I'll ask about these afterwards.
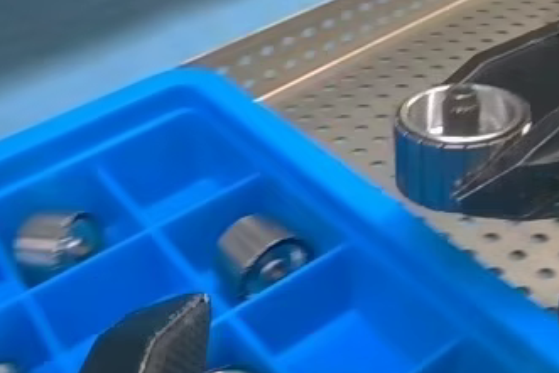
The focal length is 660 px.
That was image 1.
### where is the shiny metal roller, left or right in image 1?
right

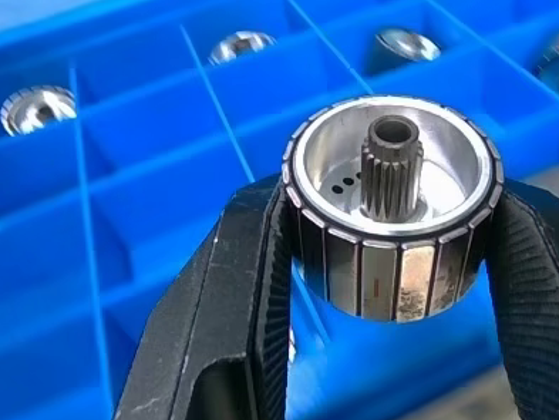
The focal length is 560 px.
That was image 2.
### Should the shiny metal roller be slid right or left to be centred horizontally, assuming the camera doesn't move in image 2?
left

